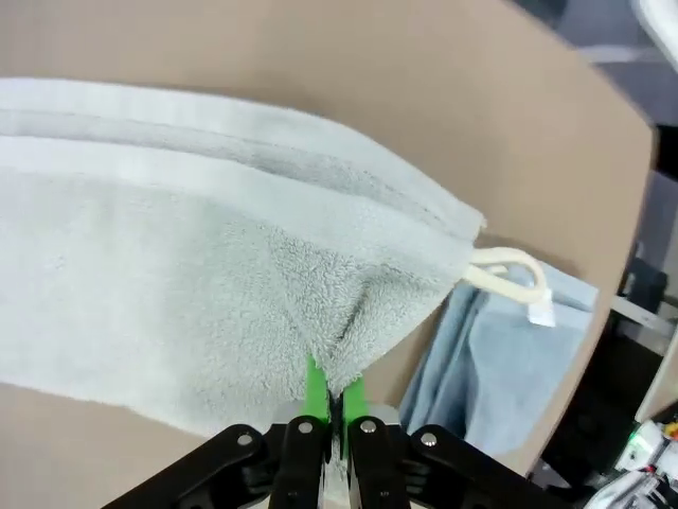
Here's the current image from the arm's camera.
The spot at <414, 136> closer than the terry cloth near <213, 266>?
No
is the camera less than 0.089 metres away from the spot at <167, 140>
No
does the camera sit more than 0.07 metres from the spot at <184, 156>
Yes
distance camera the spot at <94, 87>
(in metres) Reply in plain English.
From the lens, the spot at <94, 87> is about 0.151 metres away.
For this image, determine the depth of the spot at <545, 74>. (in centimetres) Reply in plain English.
The spot at <545, 74> has a depth from the camera of 23.4 centimetres.
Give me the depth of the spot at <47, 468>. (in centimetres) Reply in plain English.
The spot at <47, 468> is at a depth of 20.8 centimetres.
